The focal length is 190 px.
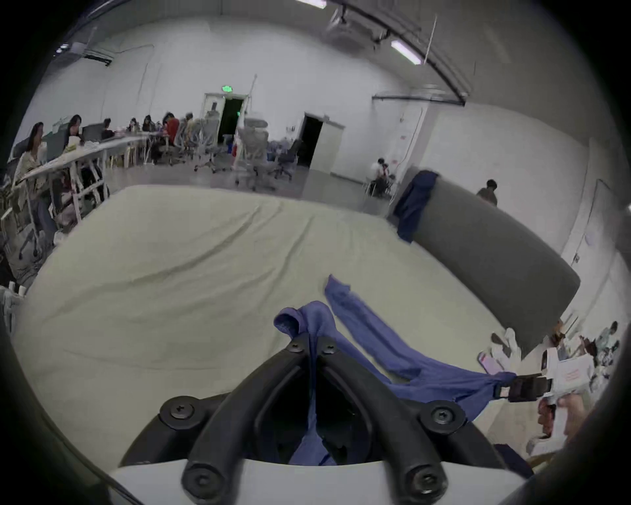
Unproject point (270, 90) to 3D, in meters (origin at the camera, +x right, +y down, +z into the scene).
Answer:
(-1.493, -5.447, 4.599)

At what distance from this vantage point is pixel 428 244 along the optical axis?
1.139m

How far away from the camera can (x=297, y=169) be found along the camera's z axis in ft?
19.383

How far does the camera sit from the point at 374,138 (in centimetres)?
670.0

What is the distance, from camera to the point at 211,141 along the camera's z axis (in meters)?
2.724

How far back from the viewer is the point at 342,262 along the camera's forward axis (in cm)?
70.2

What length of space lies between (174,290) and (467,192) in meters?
1.445

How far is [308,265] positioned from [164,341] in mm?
465

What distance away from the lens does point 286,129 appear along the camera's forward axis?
18.440ft

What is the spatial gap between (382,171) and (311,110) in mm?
3355

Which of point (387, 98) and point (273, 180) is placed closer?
point (273, 180)

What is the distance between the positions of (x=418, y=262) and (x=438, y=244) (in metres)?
0.286

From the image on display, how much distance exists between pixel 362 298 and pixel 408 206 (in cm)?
95.6

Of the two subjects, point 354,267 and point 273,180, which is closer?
point 354,267

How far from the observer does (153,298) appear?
317 mm

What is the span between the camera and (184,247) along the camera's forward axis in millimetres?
492

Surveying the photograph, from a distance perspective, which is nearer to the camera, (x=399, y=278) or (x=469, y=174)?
(x=399, y=278)

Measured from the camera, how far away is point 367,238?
996mm

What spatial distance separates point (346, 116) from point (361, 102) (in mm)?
933

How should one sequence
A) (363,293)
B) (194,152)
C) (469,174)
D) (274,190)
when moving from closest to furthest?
(363,293)
(274,190)
(194,152)
(469,174)

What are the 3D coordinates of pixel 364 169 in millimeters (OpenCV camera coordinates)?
(2133, -3658, 7456)

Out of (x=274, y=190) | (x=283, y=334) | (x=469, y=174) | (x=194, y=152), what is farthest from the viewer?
(x=469, y=174)

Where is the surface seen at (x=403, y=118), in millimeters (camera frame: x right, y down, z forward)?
(3872, -5979, 6295)
